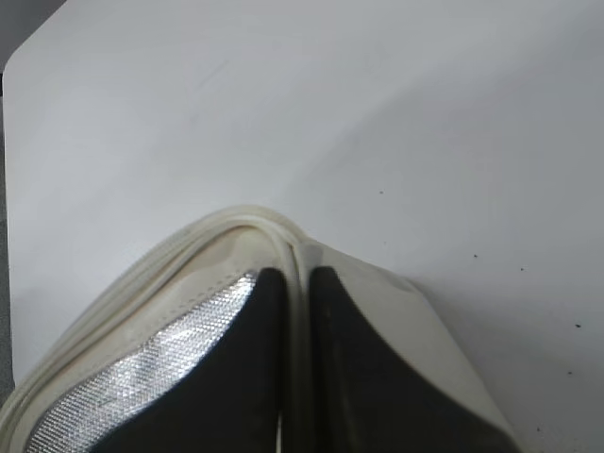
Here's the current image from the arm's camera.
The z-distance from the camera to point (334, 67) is 299 mm.
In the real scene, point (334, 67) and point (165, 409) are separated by 266 mm, point to point.
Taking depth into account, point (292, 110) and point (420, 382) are 257 mm apart.
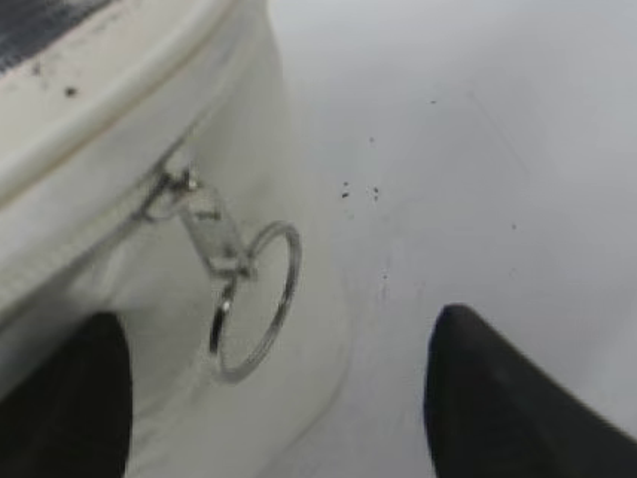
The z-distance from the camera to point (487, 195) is 225 mm.
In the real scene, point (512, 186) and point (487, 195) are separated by 8 mm, point to point.
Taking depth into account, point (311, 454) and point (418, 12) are 153 mm apart.
